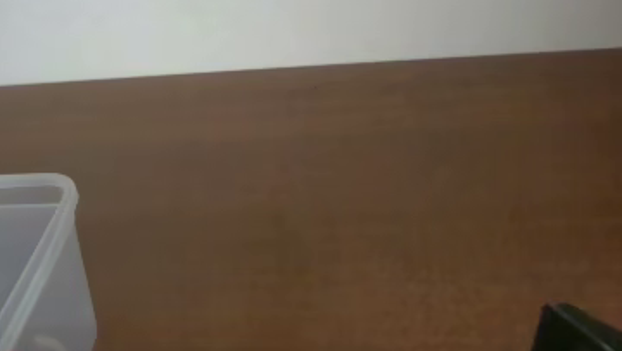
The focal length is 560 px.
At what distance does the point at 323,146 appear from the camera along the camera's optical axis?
0.48 meters

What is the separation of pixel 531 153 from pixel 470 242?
0.13 meters

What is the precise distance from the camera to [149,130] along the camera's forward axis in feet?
1.69

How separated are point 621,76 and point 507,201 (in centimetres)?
25.2

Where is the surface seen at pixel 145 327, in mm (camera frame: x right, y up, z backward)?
(-96, -87, -325)

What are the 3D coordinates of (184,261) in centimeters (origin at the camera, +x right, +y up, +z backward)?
(-8.4, -5.6, -36.9)

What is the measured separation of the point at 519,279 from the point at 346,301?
0.340 ft

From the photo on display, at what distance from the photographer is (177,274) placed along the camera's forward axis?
1.182 ft

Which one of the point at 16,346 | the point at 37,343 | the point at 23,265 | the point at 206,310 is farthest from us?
the point at 206,310

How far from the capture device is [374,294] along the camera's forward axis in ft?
1.12

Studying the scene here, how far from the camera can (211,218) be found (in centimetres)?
40.6

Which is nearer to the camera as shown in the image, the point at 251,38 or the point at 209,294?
the point at 209,294

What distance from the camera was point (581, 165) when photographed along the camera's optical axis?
44.5cm

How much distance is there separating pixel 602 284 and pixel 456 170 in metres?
0.13

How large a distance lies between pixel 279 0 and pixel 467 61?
0.701 ft

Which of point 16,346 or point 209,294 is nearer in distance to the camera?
point 16,346

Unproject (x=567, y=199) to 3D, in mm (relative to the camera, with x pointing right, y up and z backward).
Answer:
(178, -16, -412)

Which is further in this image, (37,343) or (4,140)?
(4,140)

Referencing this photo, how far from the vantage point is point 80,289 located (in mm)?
285

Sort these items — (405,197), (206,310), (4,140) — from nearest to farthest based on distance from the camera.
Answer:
(206,310), (405,197), (4,140)

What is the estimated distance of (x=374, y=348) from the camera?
31.1 cm

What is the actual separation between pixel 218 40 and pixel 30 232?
0.37 meters

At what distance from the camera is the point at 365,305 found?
33.5 cm
